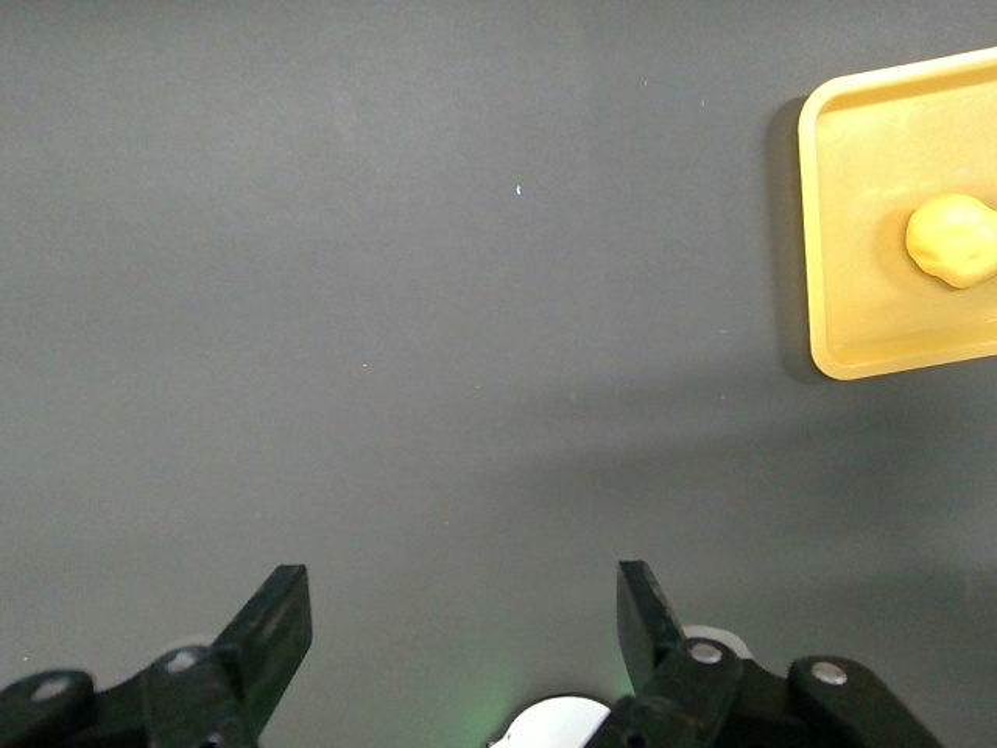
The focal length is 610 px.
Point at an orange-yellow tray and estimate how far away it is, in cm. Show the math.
Location: (894, 139)
Edges: (896, 68), (912, 366)
Span in the image = sqrt((912 - 896)^2 + (366 - 68)^2) = 298 px
Real span: about 25.9 cm
Depth = focal length * real span / span in the image = 610 * 25.9 / 298 = 53.0 cm
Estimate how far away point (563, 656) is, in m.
0.657
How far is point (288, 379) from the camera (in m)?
0.585
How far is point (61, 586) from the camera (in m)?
0.635
